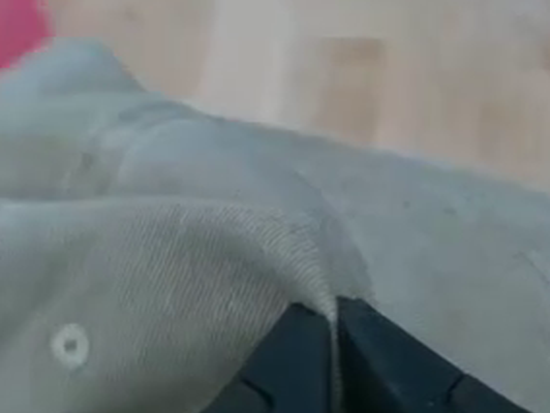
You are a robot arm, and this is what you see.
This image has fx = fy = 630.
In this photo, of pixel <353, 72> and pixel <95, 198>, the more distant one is pixel <353, 72>.
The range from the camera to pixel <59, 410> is 11.8 centimetres.
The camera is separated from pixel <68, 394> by 11.9 centimetres.
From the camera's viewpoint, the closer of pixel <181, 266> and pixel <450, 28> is pixel <181, 266>.
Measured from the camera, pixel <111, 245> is 12.4 centimetres away.
